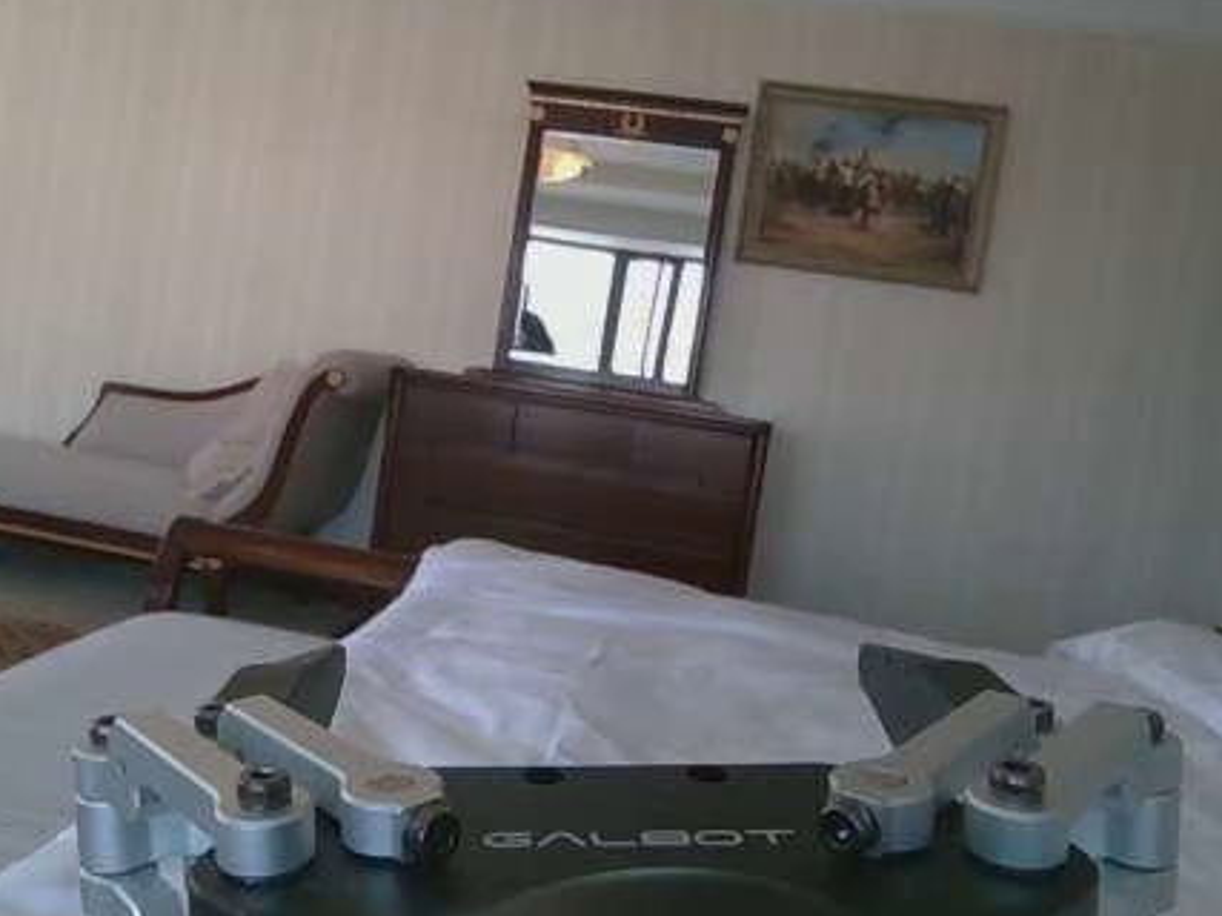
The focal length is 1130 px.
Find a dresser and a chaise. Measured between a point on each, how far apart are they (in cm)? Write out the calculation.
Dresser: pixel (568, 473), depth ≈ 337.7 cm
Chaise: pixel (55, 468), depth ≈ 355.3 cm
Gap across the image ≈ 161.5 cm
Depth gap = 355.3 − 337.7 = 17.6 cm
Straight-line distance = √(gap across the image² + depth gap²) = √(161.5² + 17.6²) = 162.5 cm
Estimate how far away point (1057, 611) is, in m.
3.631
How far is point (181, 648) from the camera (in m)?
1.713
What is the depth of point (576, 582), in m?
1.689
